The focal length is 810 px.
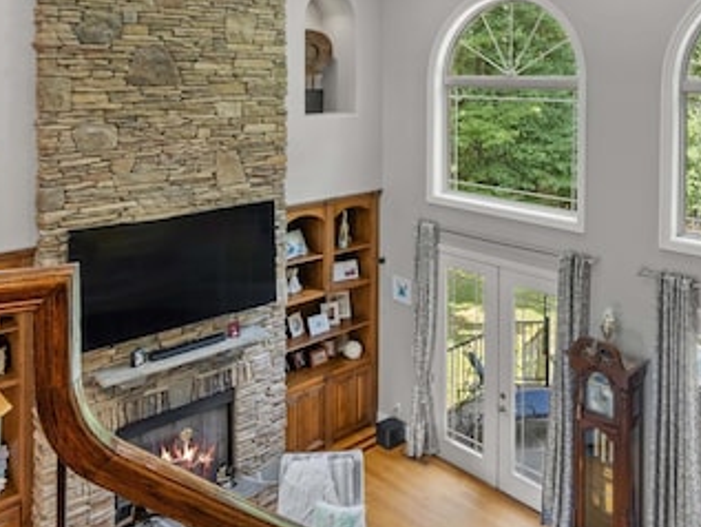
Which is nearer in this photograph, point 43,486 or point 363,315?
point 43,486

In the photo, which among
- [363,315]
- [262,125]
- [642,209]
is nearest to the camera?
[642,209]

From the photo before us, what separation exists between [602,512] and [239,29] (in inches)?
180

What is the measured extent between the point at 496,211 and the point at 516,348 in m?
1.16

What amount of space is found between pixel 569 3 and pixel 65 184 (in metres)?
3.77

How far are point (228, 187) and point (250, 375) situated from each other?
5.15 feet

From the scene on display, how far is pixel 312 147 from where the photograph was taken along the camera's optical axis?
7231 mm

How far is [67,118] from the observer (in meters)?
5.72

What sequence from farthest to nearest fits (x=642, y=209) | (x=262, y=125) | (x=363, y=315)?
(x=363, y=315) → (x=262, y=125) → (x=642, y=209)

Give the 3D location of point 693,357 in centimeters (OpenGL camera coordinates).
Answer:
(229, -63, -517)

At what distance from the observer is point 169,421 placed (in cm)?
657

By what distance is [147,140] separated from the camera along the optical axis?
20.1ft

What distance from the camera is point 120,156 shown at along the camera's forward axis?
5.99 metres

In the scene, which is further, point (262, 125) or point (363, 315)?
point (363, 315)

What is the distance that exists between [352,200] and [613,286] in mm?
2852

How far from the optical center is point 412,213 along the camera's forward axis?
7475 millimetres

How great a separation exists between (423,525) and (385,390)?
173 cm

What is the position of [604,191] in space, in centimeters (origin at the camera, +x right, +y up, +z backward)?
(185, 52, -567)

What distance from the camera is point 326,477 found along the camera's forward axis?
5.67 m

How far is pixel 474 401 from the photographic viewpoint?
7.18 m

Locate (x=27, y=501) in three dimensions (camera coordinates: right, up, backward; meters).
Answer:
(-2.15, -1.60, -5.92)

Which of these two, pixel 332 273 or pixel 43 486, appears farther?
pixel 332 273

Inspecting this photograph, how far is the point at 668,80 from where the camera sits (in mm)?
5112
